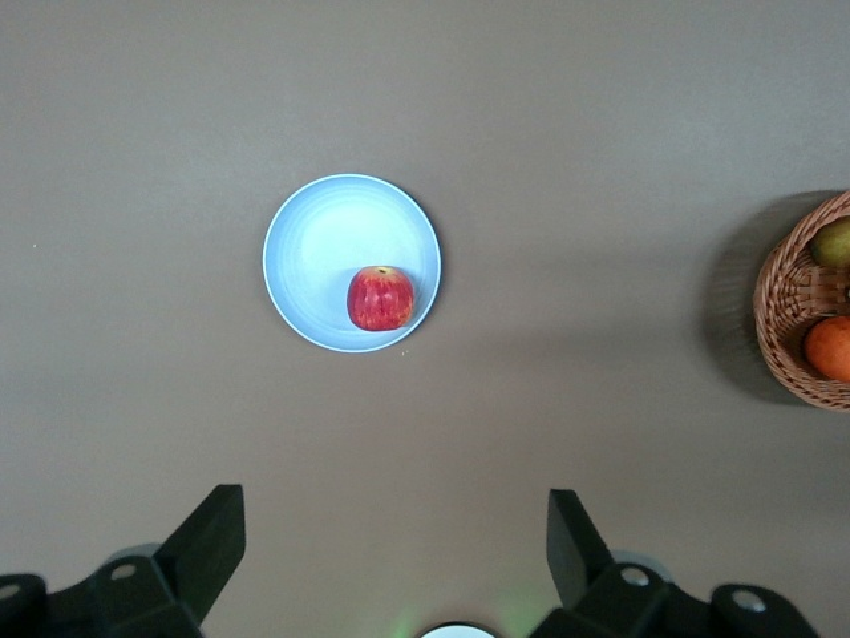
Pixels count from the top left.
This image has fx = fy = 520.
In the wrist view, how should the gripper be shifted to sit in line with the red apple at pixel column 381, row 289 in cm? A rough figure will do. 4 centimeters to the left / 7 centimeters up
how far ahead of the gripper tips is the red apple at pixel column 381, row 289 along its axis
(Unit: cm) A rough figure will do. 38 centimeters
